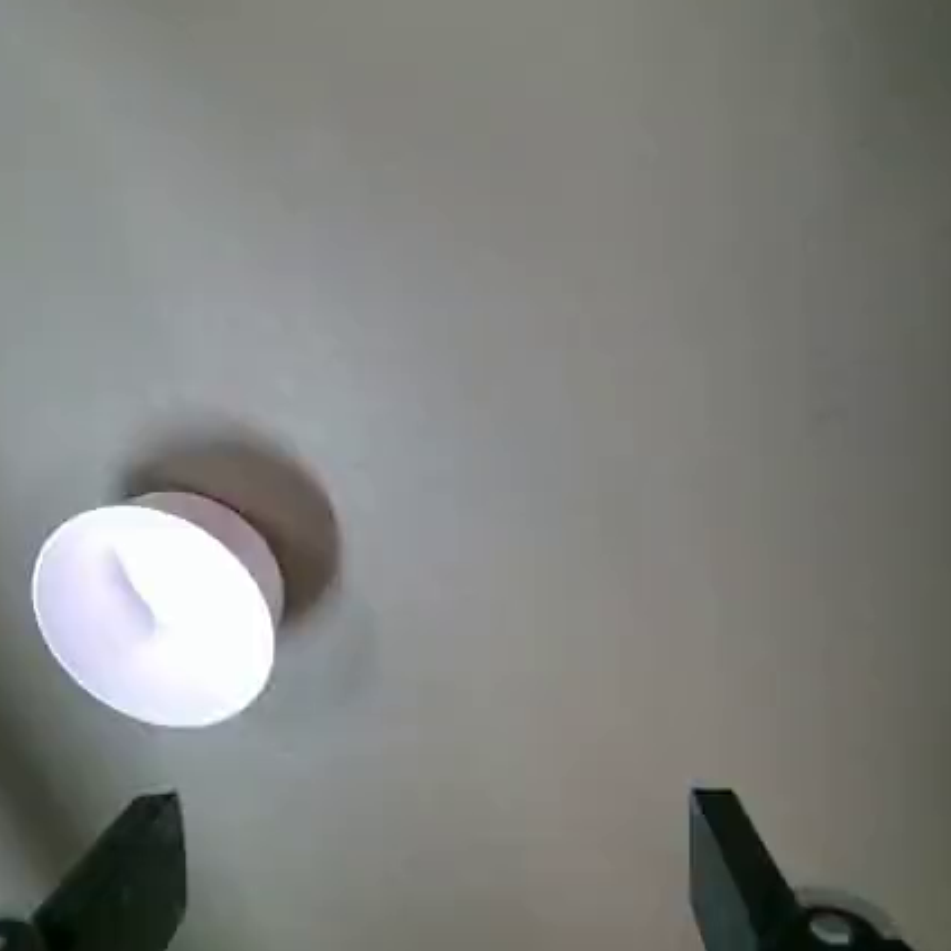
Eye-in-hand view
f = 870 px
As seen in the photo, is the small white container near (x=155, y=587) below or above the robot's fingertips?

above

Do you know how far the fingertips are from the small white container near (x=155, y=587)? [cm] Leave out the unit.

30.6

